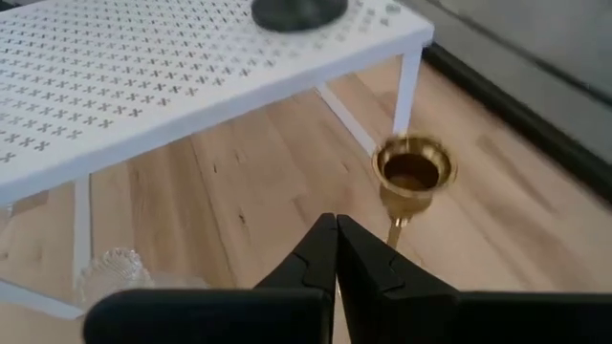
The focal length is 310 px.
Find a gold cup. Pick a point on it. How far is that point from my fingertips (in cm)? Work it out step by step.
Where the fingertips would meet: pixel (336, 228), depth ≈ 10.9 cm
Gold cup: pixel (413, 161), depth ≈ 13.4 cm
Ahead = object depth - fingertip depth = 13.4 - 10.9 = 2.5 cm
Right of the fingertips ≈ 3.6 cm
Down from the fingertips ≈ -2.4 cm
Total distance = √(ahead² + right² + down²) = √(2.5² + 3.6² + (-2.4)²) = 5.0 cm
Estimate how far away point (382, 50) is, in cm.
18.6
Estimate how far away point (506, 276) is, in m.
0.244
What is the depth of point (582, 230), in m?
0.261
